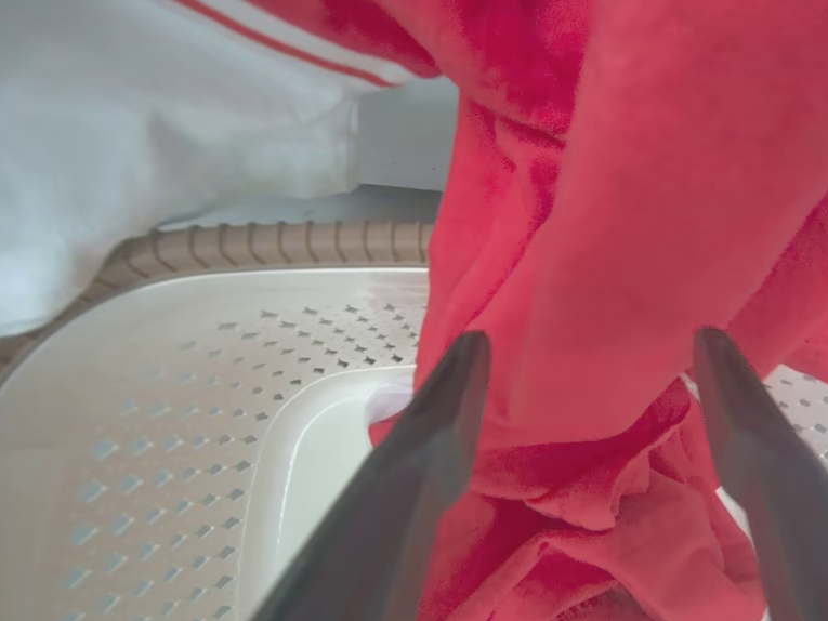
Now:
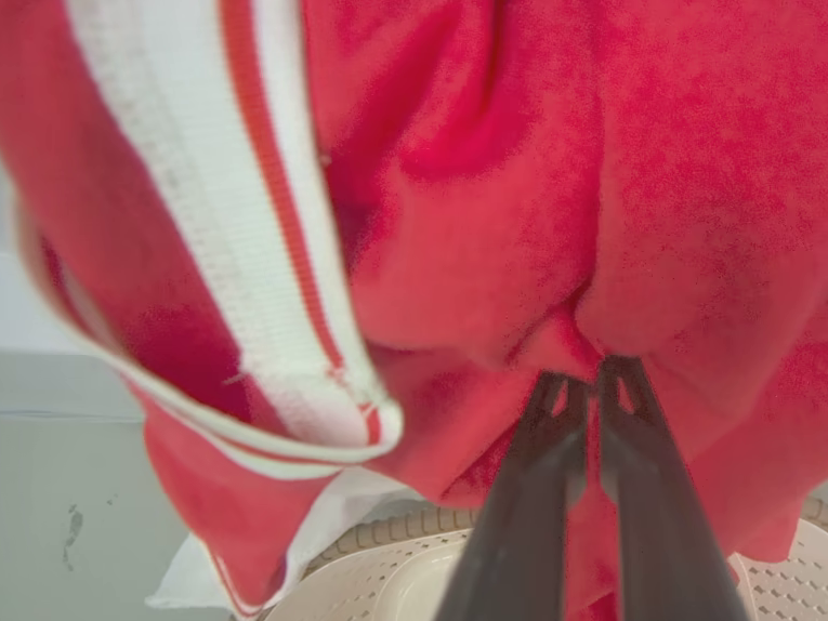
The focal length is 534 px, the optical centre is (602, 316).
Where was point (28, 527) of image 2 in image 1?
out of view
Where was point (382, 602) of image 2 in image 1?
[278, 430]
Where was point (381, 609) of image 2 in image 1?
[276, 439]
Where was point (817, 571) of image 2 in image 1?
out of view
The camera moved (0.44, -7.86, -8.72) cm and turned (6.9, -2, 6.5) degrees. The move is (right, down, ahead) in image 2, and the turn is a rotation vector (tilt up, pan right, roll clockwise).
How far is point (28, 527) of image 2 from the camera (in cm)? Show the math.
Match in image 1: out of view, so can't triangulate
Depth ≈ 33.6 cm
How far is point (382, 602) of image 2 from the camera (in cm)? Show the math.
Match in image 1: (278, 430)
Lens distortion: small
Without the rotation = (278, 430) rotated by (-6.9, 2, -6.5) degrees = (310, 532)
Shift in x = 310 − 382 = -72 px
Pixels from centre = 310 − 602 = -292 px
Depth = (focal length × move right − pixels from centre × move ahead) ÷ shift = (534 × 0.44 − (-292) × (-8.72)) ÷ (-72) = (234.96 − 2546.24) ÷ (-72) = -2311.28 ÷ (-72) = 32.1 cm
